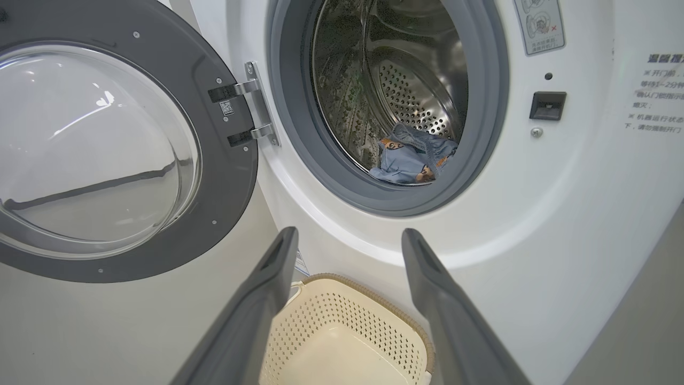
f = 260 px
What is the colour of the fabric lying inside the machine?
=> The fabric is mainly light blue.
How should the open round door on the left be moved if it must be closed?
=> Swing it gently on its hinge.
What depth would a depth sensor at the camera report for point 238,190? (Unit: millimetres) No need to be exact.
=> Its depth is about 463 mm.
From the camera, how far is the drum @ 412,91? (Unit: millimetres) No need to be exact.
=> The drum @ 412,91 sits about 581 mm away.
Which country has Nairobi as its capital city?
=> Nairobi is the capital city of Kenya.
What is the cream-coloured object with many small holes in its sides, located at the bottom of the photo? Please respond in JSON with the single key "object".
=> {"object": "laundry basket"}
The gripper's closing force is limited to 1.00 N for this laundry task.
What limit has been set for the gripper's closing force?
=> 1.00 N
